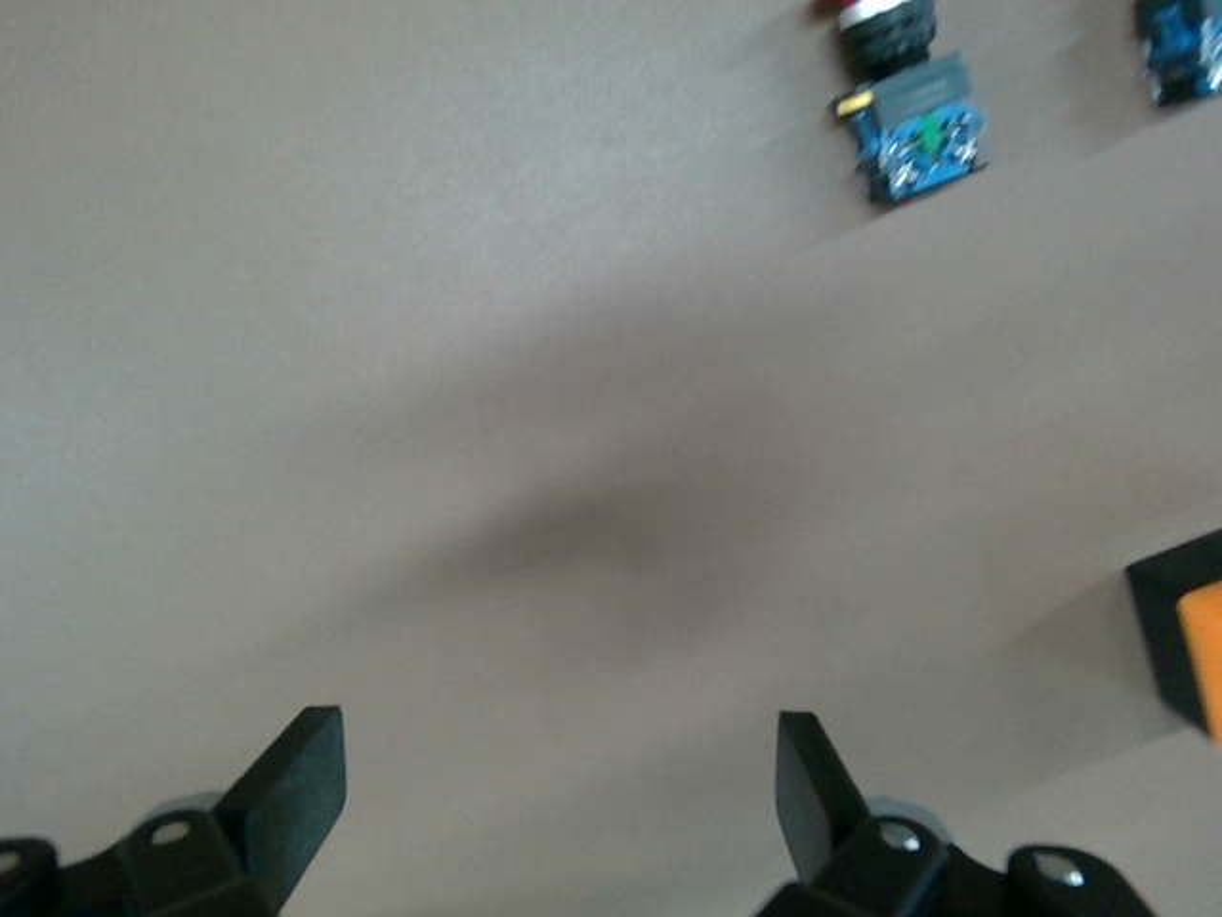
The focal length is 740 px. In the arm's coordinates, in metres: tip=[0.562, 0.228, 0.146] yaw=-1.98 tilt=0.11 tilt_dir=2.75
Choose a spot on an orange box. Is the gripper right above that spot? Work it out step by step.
Orange box: pixel (1188, 642)
Going straight down, the gripper lands at: (585, 524)
Error right in the image ~ 0.245 m
Error up in the image ~ -0.047 m
Image right, in the arm's axes = (cos(yaw), sin(yaw)) = (cos(-1.98), sin(-1.98)) = (-0.398, -0.917)
Image up, in the arm's axes = (-sin(yaw), cos(yaw)) = (0.917, -0.398)
Move = error right * image right + error up * image up = 0.245 * (-0.398, -0.917) + (-0.047) * (0.917, -0.398) = (-0.141, -0.206) m
Goal = tip + move = (0.562, 0.228) + (-0.141, -0.206) = (0.421, 0.022) m
Length of the move = sqrt((-0.141)**2 + (-0.206)**2) = 0.250 m
Lined up (within 0.02 m)? 0.250 >= 0.02, so no
